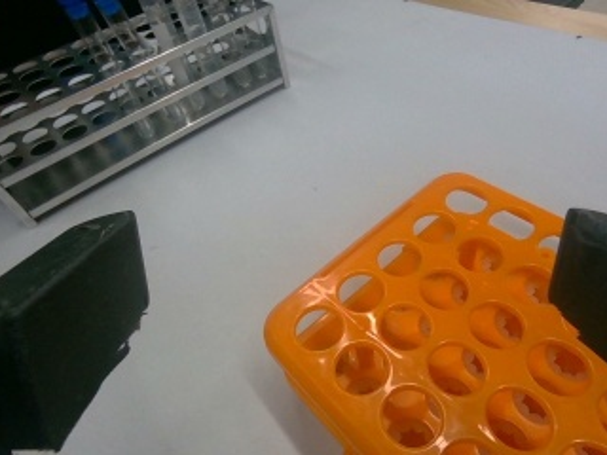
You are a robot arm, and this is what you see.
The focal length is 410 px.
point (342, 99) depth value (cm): 35
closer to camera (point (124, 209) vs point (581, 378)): point (581, 378)
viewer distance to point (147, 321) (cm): 23
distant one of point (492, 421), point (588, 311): point (492, 421)
